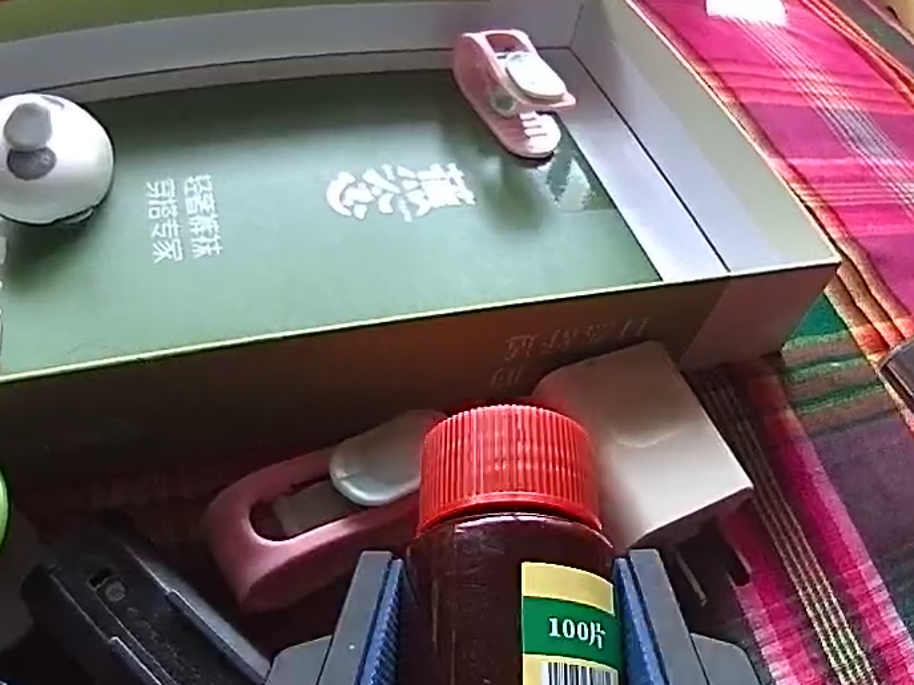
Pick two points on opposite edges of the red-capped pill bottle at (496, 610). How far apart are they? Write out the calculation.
Actual size ≈ 2.8 cm
Opposite edges: (405, 614), (614, 606)
Apparent size = √((614 - 405)² + (614 - 606)²) = 209 px
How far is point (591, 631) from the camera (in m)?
0.101
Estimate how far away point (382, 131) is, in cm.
23.4
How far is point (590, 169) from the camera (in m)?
0.243
